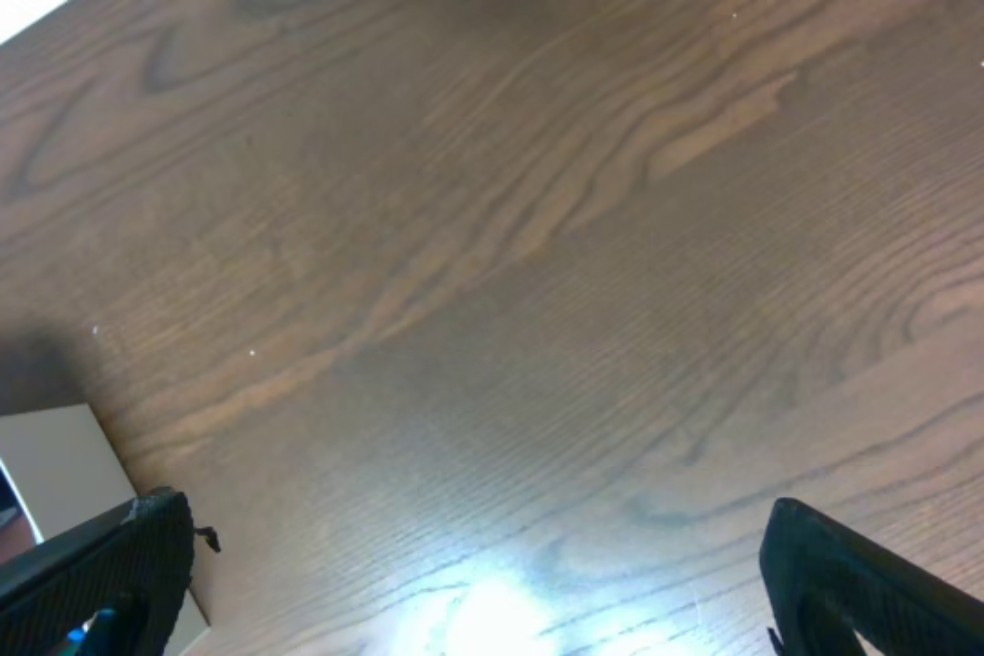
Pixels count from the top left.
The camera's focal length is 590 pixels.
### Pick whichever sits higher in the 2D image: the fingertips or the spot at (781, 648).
The fingertips.

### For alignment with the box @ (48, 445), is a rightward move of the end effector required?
No.

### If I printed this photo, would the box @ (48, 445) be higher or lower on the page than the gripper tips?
Higher.

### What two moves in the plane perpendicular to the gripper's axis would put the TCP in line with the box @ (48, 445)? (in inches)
10.9 inches to the left, 6.3 inches down.

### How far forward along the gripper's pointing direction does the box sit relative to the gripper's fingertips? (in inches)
About 9.5 inches.

